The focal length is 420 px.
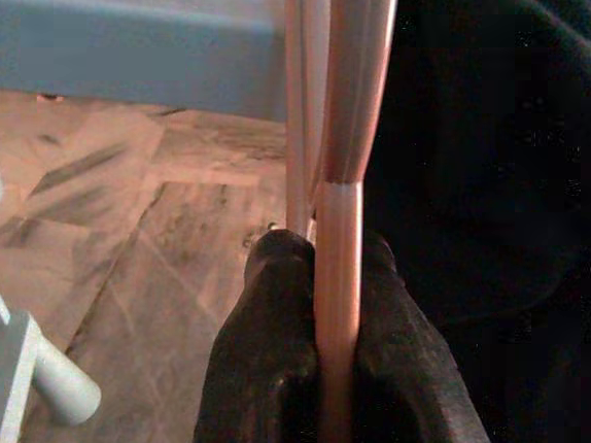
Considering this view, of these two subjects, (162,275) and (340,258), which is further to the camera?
(162,275)

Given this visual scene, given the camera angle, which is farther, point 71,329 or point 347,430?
point 71,329

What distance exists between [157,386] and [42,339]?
10.03 inches

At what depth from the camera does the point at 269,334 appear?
60mm

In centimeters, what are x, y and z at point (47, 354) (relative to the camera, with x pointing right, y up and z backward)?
(-38.5, -20.7, -63.3)

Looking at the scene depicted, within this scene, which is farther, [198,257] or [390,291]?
[198,257]

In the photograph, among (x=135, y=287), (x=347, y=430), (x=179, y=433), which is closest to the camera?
(x=347, y=430)

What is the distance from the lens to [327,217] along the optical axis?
6.3cm

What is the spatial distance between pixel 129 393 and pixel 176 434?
0.424 feet

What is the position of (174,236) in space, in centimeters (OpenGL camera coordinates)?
(-33.0, -4.1, -112.5)

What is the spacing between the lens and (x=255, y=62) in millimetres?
161

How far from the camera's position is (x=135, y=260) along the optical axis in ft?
3.440

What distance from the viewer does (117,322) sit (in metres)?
0.910

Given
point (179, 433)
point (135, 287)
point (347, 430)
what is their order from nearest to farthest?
point (347, 430)
point (179, 433)
point (135, 287)

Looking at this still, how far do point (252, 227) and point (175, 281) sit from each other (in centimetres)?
27.6

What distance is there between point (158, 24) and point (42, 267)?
1.041 metres

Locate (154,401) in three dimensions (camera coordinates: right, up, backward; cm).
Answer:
(-27.2, -34.7, -79.2)

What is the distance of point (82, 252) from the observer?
1.052 m

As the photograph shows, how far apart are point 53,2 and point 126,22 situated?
2.6cm

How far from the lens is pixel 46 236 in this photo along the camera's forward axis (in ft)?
3.566

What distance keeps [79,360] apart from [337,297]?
0.941 metres

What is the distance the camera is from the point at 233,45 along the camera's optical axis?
160mm

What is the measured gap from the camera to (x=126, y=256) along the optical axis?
3.472 ft
